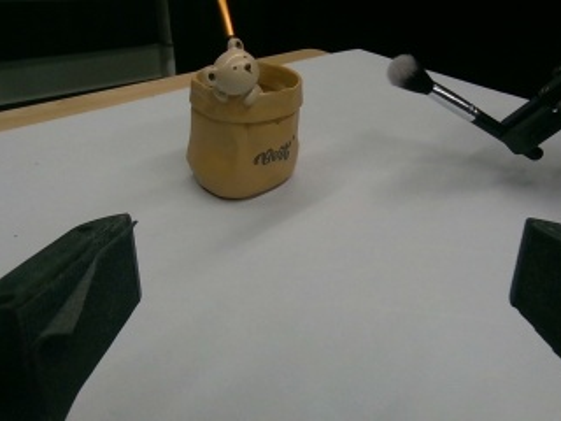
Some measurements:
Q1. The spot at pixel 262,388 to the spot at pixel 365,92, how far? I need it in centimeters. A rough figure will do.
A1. Around 41 centimeters.

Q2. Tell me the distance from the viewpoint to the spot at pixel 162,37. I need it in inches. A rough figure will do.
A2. Around 66 inches.

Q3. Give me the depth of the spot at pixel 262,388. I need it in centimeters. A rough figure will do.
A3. Around 17 centimeters.

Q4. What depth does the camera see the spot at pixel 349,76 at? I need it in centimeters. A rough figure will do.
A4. Around 54 centimeters.

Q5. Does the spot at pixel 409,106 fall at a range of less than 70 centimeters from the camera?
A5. Yes.

